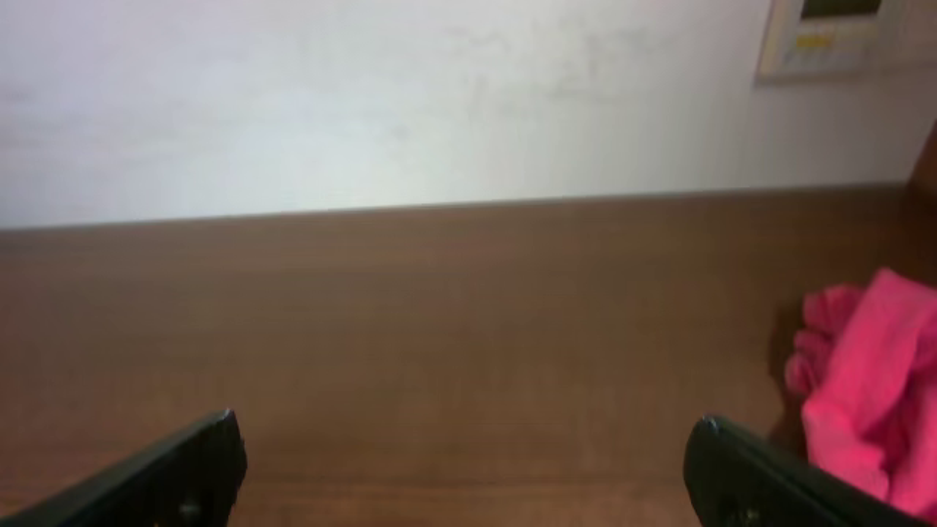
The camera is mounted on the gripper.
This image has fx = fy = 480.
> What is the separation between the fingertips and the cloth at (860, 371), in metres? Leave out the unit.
0.311
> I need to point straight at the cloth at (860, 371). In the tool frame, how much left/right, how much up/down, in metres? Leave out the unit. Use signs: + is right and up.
[0.241, -0.109]
